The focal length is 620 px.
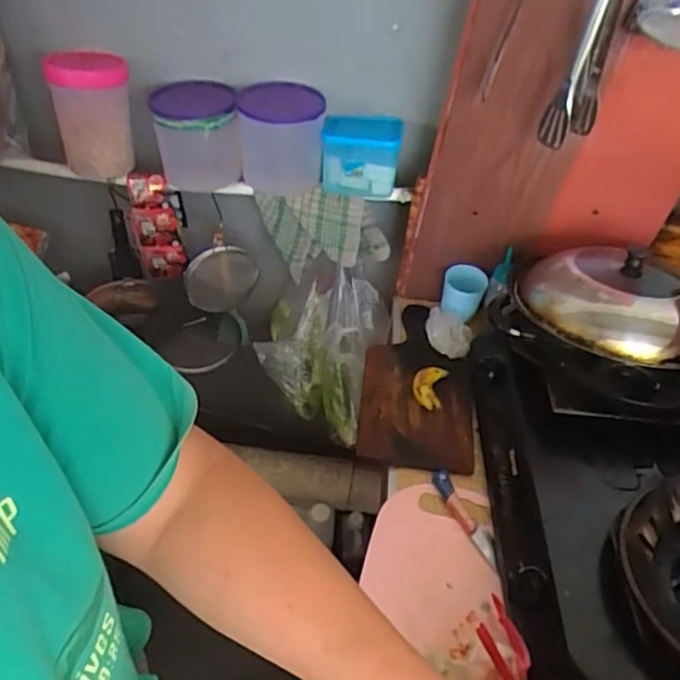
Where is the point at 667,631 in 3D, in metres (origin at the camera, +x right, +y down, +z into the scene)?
(0.351, 0.312, 0.664)

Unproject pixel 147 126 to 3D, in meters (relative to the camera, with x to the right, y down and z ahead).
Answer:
(-0.341, -0.378, 1.099)

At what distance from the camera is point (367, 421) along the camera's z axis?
0.979 m

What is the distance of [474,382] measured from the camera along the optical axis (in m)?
1.016

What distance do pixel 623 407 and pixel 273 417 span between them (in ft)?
2.745

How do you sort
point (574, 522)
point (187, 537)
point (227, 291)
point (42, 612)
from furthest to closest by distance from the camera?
point (227, 291) > point (574, 522) > point (187, 537) > point (42, 612)

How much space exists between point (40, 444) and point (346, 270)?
2.913 feet

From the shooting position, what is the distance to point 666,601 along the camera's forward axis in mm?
708

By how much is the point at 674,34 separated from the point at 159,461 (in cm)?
71.8

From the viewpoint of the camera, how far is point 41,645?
0.925ft

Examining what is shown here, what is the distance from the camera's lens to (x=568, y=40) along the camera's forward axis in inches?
28.47

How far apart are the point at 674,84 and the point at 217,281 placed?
811mm

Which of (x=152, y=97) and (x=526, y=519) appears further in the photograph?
(x=152, y=97)

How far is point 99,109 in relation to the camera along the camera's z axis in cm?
102.0

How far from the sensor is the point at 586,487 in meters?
0.837

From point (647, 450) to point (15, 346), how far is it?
824mm

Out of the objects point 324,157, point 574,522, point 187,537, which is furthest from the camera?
point 324,157

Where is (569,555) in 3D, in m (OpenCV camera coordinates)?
(0.281, 0.264, 0.759)

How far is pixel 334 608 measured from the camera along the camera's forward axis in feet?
1.310

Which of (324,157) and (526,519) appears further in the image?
(324,157)

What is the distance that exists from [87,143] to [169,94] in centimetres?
16.2

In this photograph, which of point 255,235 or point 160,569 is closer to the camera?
point 160,569

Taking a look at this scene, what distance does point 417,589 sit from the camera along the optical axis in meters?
0.797
